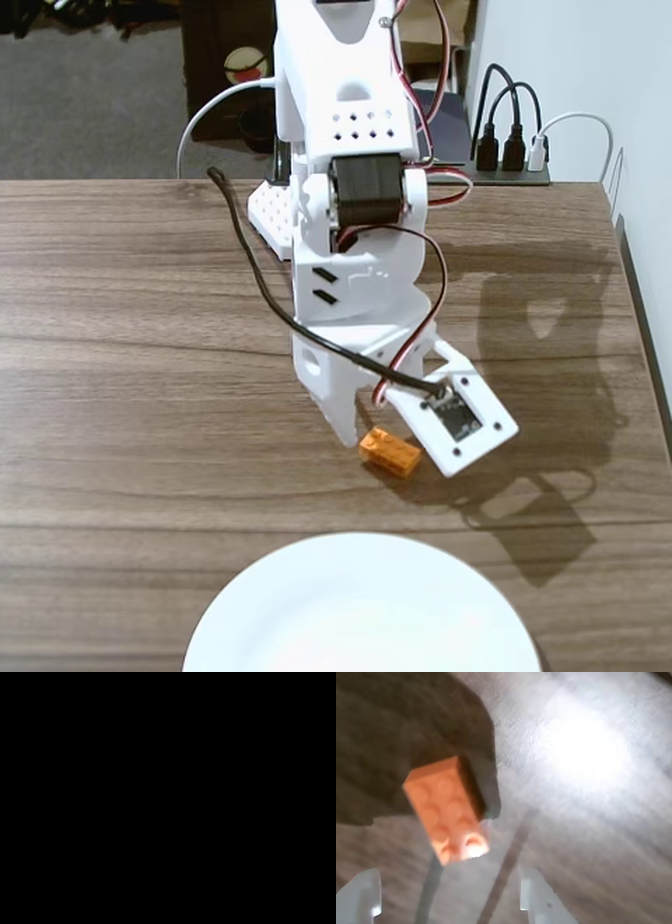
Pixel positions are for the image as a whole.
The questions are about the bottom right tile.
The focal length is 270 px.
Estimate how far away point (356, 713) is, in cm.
8.6
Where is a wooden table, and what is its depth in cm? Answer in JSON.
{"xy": [620, 826], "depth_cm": 10.9}
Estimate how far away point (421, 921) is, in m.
0.121
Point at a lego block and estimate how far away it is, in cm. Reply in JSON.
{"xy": [446, 809], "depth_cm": 8.6}
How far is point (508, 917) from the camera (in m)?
0.124
